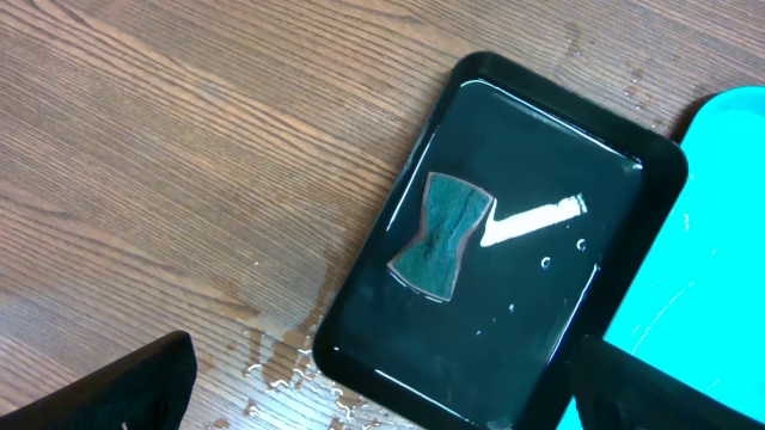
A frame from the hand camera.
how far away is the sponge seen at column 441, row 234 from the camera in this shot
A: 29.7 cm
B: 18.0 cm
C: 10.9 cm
A
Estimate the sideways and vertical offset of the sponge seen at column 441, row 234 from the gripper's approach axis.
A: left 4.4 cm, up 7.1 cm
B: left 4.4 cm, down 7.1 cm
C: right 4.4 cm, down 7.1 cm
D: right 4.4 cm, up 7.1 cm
C
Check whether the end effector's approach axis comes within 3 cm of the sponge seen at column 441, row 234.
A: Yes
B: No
B
